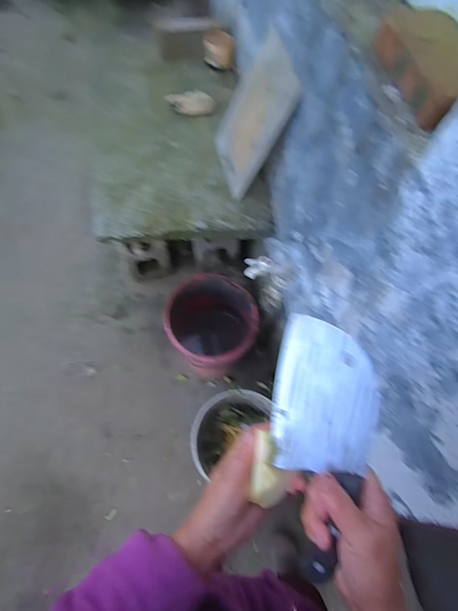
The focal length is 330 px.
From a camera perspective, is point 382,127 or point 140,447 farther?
point 140,447

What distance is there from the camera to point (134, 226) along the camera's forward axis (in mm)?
1121

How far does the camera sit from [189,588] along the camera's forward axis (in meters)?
0.316

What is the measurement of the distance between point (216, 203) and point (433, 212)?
78.4 cm

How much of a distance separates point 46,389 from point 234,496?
1.226 metres

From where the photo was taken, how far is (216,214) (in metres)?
1.152

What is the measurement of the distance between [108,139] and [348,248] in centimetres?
97.3

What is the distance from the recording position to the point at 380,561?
269 millimetres

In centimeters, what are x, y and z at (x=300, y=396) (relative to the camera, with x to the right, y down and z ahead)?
(7.1, 9.3, 33.2)

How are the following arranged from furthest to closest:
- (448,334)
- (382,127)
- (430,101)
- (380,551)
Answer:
(382,127) > (430,101) > (448,334) > (380,551)

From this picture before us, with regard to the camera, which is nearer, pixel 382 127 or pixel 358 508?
pixel 358 508

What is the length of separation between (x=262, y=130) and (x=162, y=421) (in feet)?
3.636

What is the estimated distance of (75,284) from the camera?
4.815 feet

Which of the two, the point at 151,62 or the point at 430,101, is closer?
the point at 430,101

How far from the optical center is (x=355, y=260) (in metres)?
0.714

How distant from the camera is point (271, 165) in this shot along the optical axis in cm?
114.5

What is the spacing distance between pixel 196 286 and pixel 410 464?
855 mm

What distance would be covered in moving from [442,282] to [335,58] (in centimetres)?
52.6

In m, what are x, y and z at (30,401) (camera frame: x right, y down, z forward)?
(-0.805, 0.392, 1.278)

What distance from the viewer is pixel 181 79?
146.4 centimetres

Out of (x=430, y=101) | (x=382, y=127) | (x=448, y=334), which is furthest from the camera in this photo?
(x=382, y=127)

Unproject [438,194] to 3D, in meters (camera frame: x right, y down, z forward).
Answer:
(0.289, -0.151, 0.489)

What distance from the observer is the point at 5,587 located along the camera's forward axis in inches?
40.91
